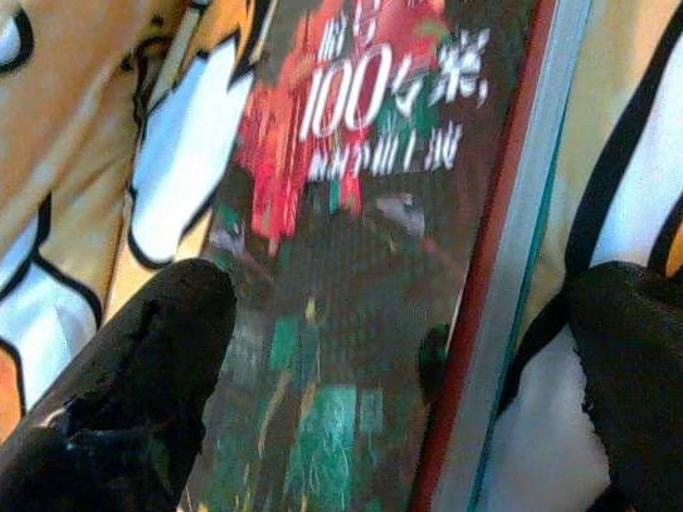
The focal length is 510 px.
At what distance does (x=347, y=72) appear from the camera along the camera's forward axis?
0.483ft

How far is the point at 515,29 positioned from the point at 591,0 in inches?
0.76

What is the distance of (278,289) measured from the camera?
15.2 centimetres

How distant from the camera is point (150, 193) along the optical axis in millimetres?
276

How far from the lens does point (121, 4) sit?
273 millimetres

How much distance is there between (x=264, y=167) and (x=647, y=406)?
13.7 cm

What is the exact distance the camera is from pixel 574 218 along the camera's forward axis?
0.340 feet

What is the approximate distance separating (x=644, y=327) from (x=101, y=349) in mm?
77

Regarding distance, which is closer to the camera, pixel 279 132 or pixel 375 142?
pixel 375 142

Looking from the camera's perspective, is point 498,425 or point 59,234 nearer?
point 498,425

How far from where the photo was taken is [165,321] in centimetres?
7.6

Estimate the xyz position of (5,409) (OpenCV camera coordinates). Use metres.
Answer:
(-0.180, 0.082, 0.283)

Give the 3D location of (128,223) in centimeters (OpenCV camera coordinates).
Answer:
(-11.8, -1.8, 28.7)

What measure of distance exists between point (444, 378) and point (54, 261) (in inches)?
10.07

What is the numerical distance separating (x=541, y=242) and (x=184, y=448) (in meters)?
0.078

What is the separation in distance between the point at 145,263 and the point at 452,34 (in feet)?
0.657

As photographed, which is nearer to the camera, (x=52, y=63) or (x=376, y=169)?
(x=376, y=169)

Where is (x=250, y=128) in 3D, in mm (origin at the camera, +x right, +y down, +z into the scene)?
(-34, -48, 195)

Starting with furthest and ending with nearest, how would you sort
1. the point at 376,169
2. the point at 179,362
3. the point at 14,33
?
1. the point at 14,33
2. the point at 376,169
3. the point at 179,362

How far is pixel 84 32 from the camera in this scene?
261mm

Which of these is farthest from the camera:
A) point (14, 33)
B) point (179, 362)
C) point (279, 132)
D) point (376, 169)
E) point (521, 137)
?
point (14, 33)

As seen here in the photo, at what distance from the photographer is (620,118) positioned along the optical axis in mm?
100

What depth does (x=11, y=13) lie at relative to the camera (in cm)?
23.5
